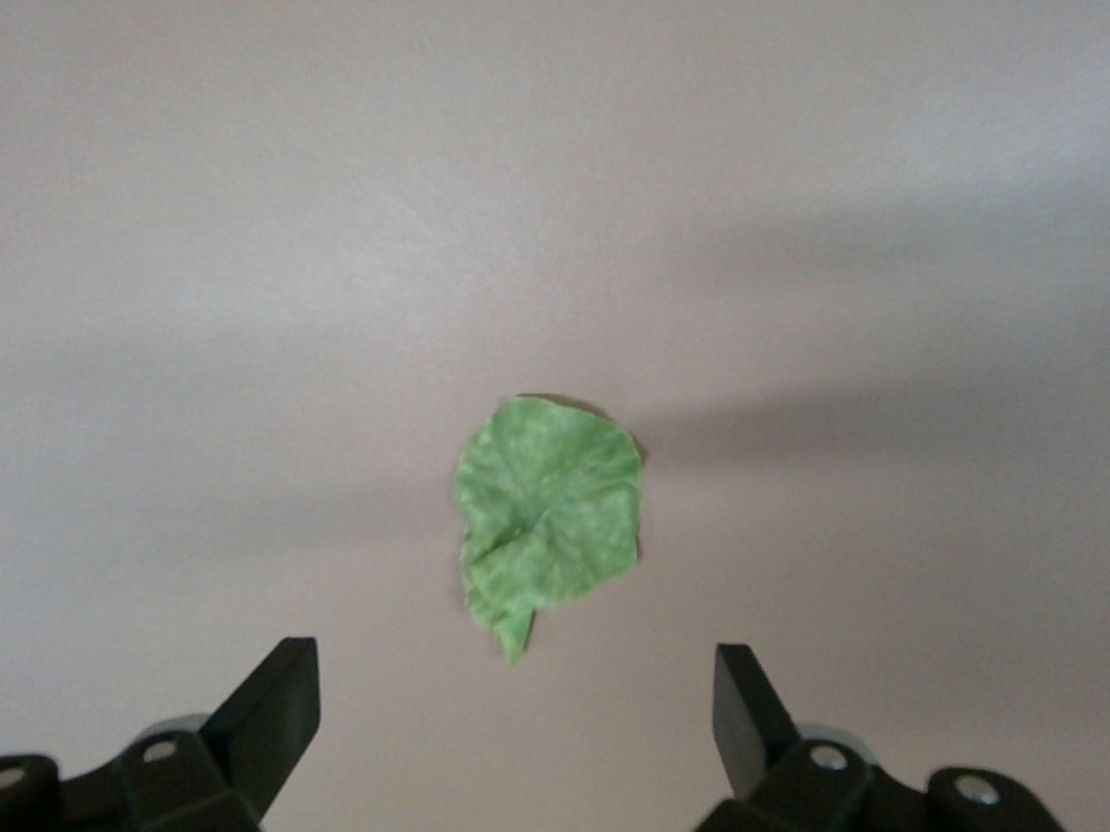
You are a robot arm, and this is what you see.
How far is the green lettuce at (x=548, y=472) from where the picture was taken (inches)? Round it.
roughly 14 in
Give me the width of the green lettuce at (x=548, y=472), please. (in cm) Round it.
roughly 12 cm
